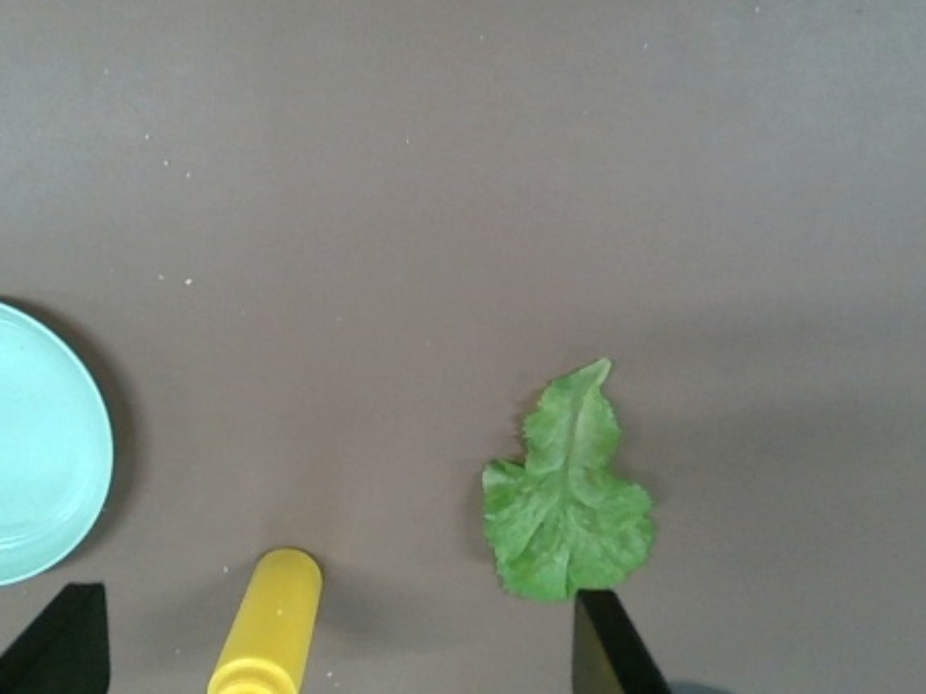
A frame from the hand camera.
**If the yellow squeeze bottle at (257, 678) started tipping sideways toward the lettuce leaf, which side of the yellow squeeze bottle at (257, 678), left or right as the camera sees it, would need a brace?**
Right

**If you slide a sheet of paper down over the printed photo from its top edge, which of the lettuce leaf or the yellow squeeze bottle at (257, 678) gets hidden first?**
The lettuce leaf

**After mirroring the image left-to-right, would the lettuce leaf sit to the left or right of the yellow squeeze bottle at (257, 678)?**
Left

